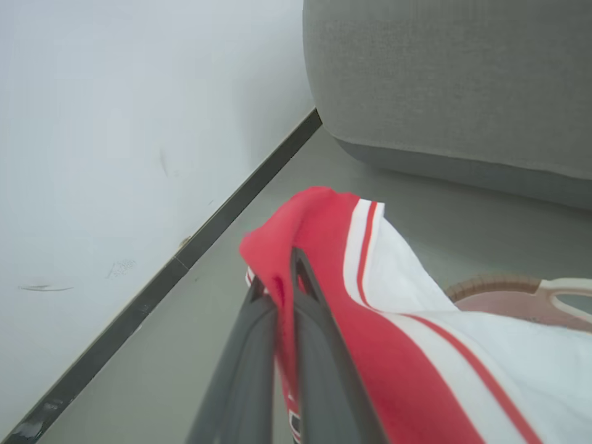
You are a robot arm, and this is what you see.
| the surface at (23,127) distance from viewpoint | 36.1 cm |
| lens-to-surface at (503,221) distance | 42.4 cm |
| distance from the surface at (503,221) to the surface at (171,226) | 53.3 cm |
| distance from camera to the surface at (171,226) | 55.2 cm |
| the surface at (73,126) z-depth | 39.9 cm |
